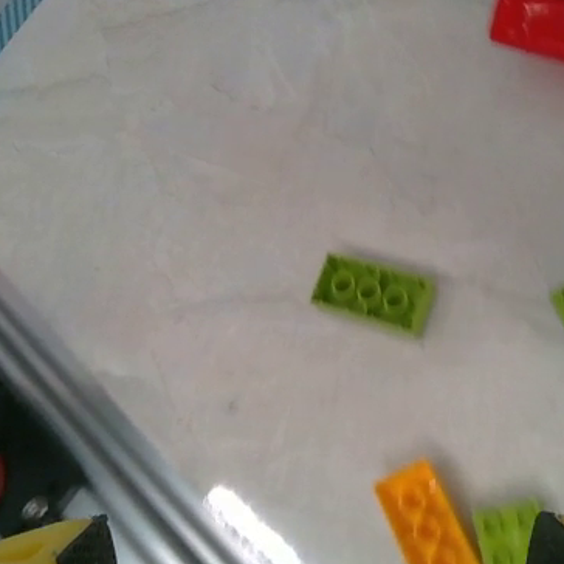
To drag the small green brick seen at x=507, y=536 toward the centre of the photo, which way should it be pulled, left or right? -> Left
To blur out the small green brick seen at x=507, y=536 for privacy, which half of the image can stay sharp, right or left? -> Left
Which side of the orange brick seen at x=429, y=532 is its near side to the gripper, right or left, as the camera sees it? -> Left
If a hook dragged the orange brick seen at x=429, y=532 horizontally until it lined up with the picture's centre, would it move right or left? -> Left
